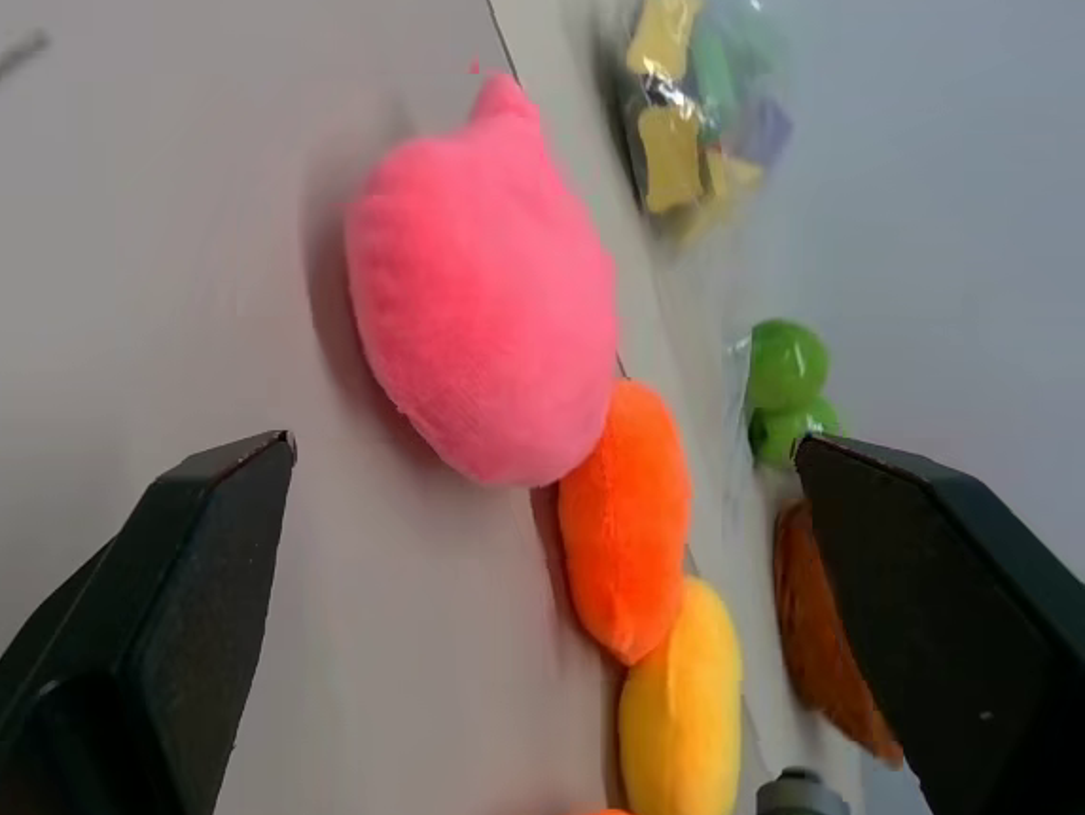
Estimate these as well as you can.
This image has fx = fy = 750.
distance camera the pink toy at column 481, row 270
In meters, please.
Approximately 0.169 meters.
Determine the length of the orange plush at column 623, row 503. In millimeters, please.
99 millimeters, roughly.
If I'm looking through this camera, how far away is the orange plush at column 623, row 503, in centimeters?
Close to 24.8 centimeters.
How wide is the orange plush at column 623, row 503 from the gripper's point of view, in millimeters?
The orange plush at column 623, row 503: about 45 millimeters.
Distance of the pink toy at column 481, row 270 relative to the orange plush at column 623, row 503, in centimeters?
Just about 11.1 centimeters.
